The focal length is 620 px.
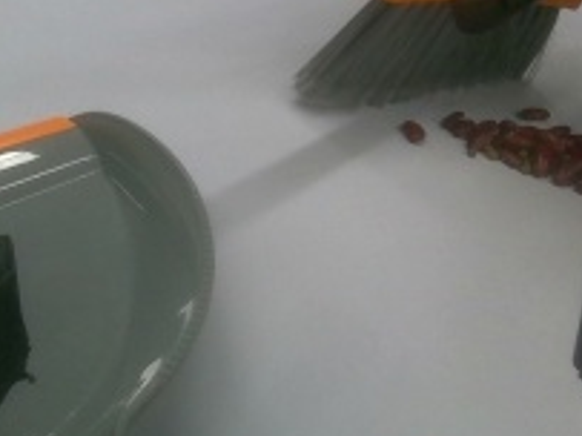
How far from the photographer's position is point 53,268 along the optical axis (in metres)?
0.19

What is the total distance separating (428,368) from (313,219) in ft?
0.23

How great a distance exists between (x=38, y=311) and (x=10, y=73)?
0.462 ft

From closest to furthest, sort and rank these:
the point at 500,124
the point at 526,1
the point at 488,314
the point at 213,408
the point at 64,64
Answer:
the point at 213,408 < the point at 488,314 < the point at 526,1 < the point at 64,64 < the point at 500,124

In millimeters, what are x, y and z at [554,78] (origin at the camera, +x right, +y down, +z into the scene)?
(147, -78, 361)

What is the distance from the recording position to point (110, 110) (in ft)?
0.86

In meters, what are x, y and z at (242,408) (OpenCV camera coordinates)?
(-0.014, 0.053, 0.171)

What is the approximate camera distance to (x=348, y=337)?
197 millimetres

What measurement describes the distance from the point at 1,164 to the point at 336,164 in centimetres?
13.2

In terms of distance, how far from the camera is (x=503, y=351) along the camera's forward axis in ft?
0.67

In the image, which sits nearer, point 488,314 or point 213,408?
point 213,408

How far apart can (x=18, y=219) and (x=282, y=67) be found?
0.16 m

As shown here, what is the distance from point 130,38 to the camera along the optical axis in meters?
0.31

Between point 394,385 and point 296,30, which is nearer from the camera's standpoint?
point 394,385

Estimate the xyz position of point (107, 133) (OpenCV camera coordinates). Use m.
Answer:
(-0.069, -0.031, 0.226)

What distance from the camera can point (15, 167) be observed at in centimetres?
21.8

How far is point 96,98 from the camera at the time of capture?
26.8 centimetres

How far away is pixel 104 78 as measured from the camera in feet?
0.93

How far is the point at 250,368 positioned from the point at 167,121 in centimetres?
12.7

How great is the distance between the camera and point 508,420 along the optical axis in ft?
0.61

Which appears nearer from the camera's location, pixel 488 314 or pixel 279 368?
pixel 279 368

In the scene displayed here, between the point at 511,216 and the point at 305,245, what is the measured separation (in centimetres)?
9.1

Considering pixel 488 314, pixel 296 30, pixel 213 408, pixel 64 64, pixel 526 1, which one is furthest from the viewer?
pixel 296 30
